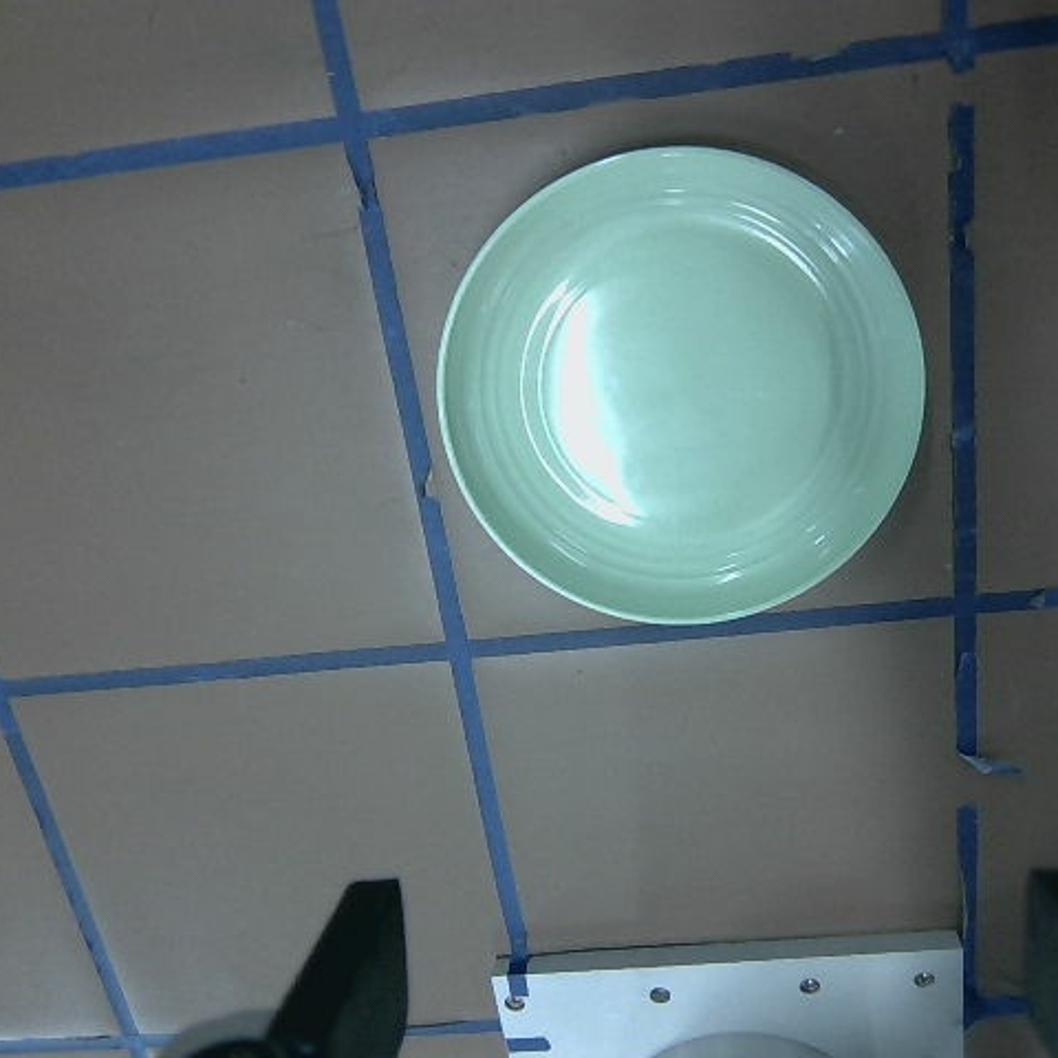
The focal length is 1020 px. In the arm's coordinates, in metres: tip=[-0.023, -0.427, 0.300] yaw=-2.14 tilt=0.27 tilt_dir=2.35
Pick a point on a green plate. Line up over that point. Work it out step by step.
Green plate: at (684, 382)
Going straight down, the gripper lands at: (697, 415)
Offset right in the picture ≈ -0.006 m
Offset up in the picture ≈ 0.015 m
Picture right, in the arm's axes = (cos(yaw), sin(yaw)) = (cos(-2.14), sin(-2.14)) = (-0.539, -0.842)
Picture up, in the arm's axes = (-sin(yaw), cos(yaw)) = (0.842, -0.539)
Move = offset right * picture right + offset up * picture up = -0.006 * (-0.539, -0.842) + 0.015 * (0.842, -0.539) = (0.016, -0.003) m
Target = tip + move = (-0.023, -0.427) + (0.016, -0.003) = (-0.007, -0.430) m
Distance to move = sqrt(0.016^2 + (-0.003)^2) = 0.016 m
Lined up before the move (within 0.02 m)? 0.016 < 0.02, so yes
